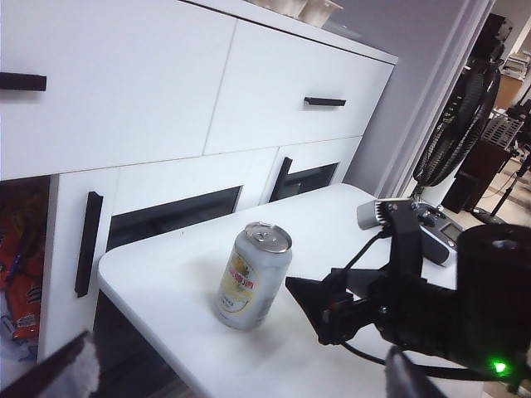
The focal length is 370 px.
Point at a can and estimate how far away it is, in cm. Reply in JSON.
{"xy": [260, 256], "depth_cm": 38.8}
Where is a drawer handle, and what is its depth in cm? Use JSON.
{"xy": [312, 101], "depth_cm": 70.8}
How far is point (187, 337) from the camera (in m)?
0.41
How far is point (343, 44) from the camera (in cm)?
69.6
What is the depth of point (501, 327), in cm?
24.2
